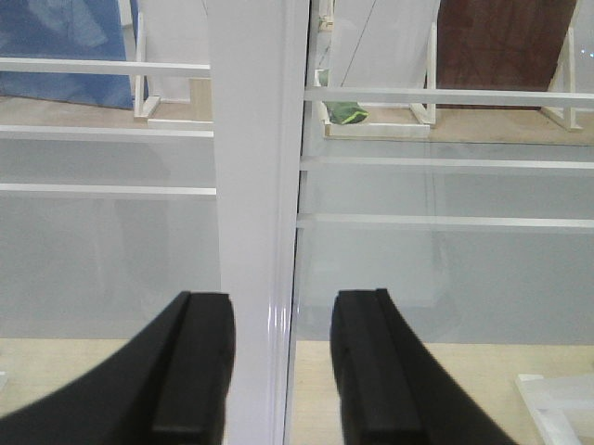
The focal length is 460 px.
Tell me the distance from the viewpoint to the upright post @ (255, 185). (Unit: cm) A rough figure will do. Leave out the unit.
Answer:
45
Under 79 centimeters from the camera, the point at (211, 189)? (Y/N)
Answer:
Y
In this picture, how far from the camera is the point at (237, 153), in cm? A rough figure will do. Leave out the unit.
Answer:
43
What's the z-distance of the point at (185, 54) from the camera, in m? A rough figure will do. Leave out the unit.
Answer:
0.41
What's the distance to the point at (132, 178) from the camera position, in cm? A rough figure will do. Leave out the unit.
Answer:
49
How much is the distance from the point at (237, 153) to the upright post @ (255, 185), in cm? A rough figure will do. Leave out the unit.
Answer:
4
